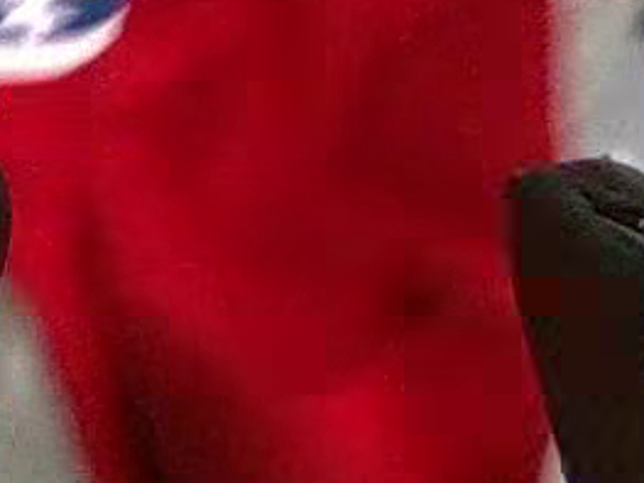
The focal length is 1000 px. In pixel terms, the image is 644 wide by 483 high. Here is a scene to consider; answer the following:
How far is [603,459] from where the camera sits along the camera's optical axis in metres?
0.088

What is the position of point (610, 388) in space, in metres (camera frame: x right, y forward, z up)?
(0.023, 0.086, -0.012)

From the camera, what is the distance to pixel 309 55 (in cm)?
13.9

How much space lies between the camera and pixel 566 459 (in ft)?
0.318

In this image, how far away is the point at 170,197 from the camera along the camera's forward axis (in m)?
0.144

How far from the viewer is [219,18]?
0.494 ft

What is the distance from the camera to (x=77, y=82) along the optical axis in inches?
6.41

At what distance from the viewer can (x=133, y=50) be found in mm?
158

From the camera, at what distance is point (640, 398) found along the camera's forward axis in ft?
0.265

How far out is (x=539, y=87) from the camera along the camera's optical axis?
0.477ft
